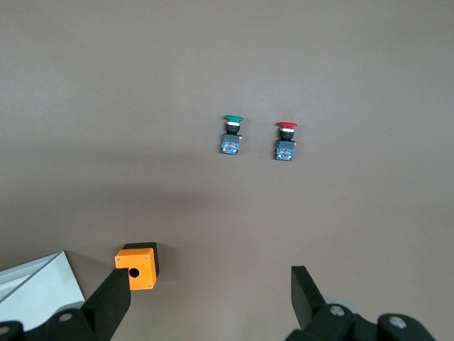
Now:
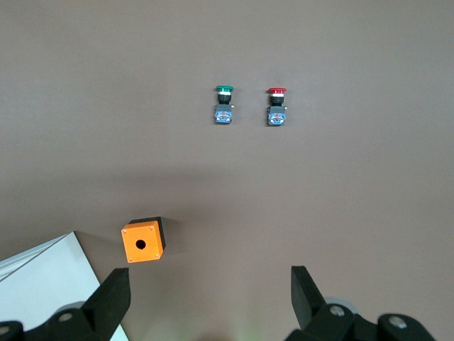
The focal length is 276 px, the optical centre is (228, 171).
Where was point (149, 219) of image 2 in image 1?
[144, 244]
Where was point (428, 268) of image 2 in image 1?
[423, 313]
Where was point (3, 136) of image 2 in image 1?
out of view
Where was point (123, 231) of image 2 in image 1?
[116, 258]
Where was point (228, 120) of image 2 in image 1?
[234, 151]
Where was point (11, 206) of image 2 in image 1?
[0, 220]
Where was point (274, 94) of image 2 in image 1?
[284, 128]
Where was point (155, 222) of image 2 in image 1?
[151, 250]
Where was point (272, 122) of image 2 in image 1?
[279, 157]
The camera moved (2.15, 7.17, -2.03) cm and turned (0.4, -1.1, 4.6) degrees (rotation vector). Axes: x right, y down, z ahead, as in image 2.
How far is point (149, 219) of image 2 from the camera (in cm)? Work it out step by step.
Match in image 1: (144, 244)
Lens distortion: small
Without the rotation = (144, 244) rotated by (-0.4, 1.1, -4.6) degrees = (156, 252)
Parallax in y = 252 - 219 = 33 px
Pixels from centre = 252 - 171 = 81 px
Depth = (focal length × move down - pixels from centre × move ahead) / parallax = (276 × 7.17 - 81 × (-2.03)) / 33 = (1978.92 - (-164.43)) / 33 = 2143.35 / 33 = 65.0 cm
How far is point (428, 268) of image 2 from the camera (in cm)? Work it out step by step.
Match in image 1: (423, 313)
Lens distortion: small
Without the rotation = (423, 313) rotated by (-0.4, 1.1, -4.6) degrees = (443, 301)
Parallax in y = 301 - 268 = 33 px
Pixels from centre = 301 - 171 = 130 px
Depth = (focal length × move down - pixels from centre × move ahead) / parallax = (276 × 7.17 - 130 × (-2.03)) / 33 = (1978.92 - (-263.9)) / 33 = 2242.82 / 33 = 68.0 cm
